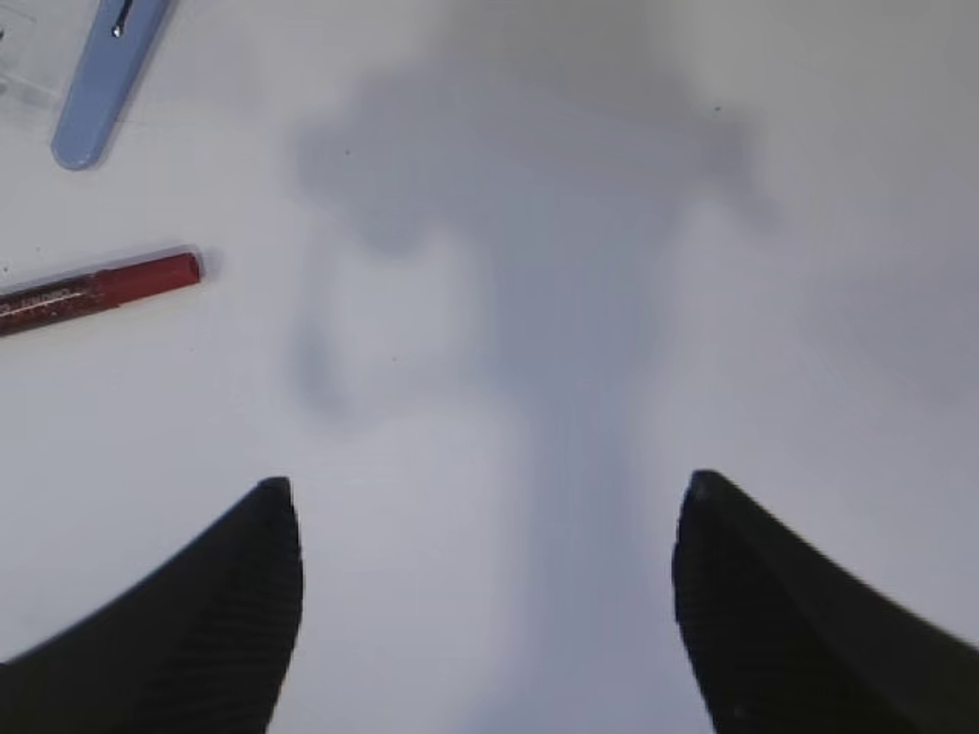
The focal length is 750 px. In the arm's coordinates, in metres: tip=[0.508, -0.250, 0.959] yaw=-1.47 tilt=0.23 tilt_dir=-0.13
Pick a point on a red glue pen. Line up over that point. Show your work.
Red glue pen: at (89, 294)
Spot straight below the gripper: (453, 317)
Offset right in the image ≈ -0.126 m
Offset up in the image ≈ 0.012 m
Image right, in the arm's axes = (cos(yaw), sin(yaw)) = (cos(-1.47), sin(-1.47)) = (0.101, -0.995)
Image up, in the arm's axes = (-sin(yaw), cos(yaw)) = (0.995, 0.101)
Move = offset right · image right + offset up · image up = -0.126 · (0.101, -0.995) + 0.012 · (0.995, 0.101) = (-0.001, 0.127) m
New position = tip + move = (0.508, -0.250) + (-0.001, 0.127) = (0.507, -0.123) m
Distance to move = √((-0.001)² + 0.127²) = 0.127 m
Already lined up (within 0.02 m)? 0.127 ≥ 0.02, so no
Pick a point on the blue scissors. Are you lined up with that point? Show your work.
Blue scissors: at (127, 23)
Spot straight below the gripper: (453, 317)
Offset right in the image ≈ -0.110 m
Offset up in the image ≈ 0.104 m
Image right, in the arm's axes = (cos(yaw), sin(yaw)) = (cos(-1.47), sin(-1.47)) = (0.101, -0.995)
Image up, in the arm's axes = (-sin(yaw), cos(yaw)) = (0.995, 0.101)
Move = offset right · image right + offset up · image up = -0.110 · (0.101, -0.995) + 0.104 · (0.995, 0.101) = (0.092, 0.120) m
New position = tip + move = (0.508, -0.250) + (0.092, 0.120) = (0.600, -0.130) m
Distance to move = √(0.092² + 0.120²) = 0.151 m
Lined up (within 0.02 m)? 0.151 ≥ 0.02, so no
